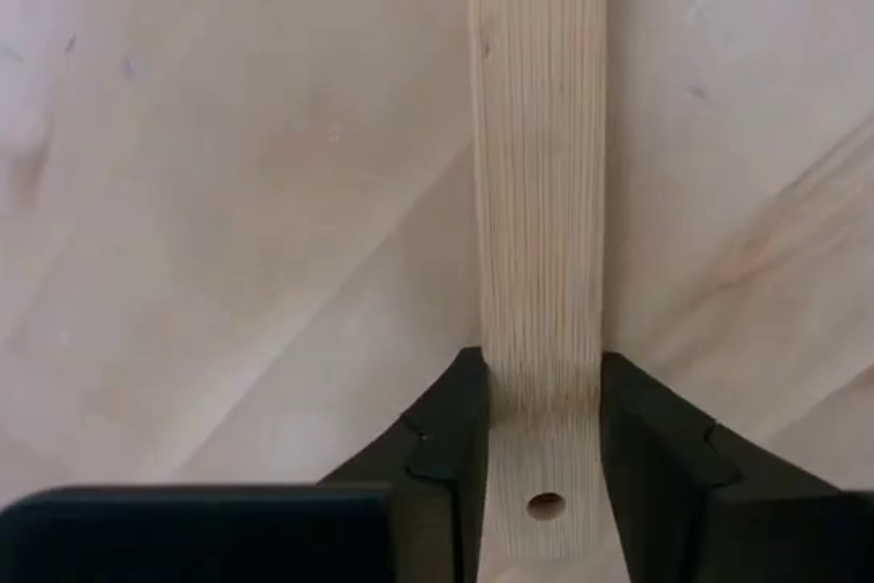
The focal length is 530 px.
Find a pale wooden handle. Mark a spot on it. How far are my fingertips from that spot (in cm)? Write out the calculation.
Where the fingertips would meet: at (542, 387), depth ~ 11.0 cm
Pale wooden handle: at (539, 38), depth ~ 8.3 cm
Forward = object depth - fingertip depth = 8.3 - 11.0 = -2.7 cm
Right of the fingertips ~ -0.3 cm
Down from the fingertips ~ -6.0 cm
Distance = sqrt(forward**2 + right**2 + down**2) = sqrt((-2.7)**2 + (-0.3)**2 + (-6.0)**2) = 6.6 cm
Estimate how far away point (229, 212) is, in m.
0.102
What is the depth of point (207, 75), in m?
0.092
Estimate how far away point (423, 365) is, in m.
0.113
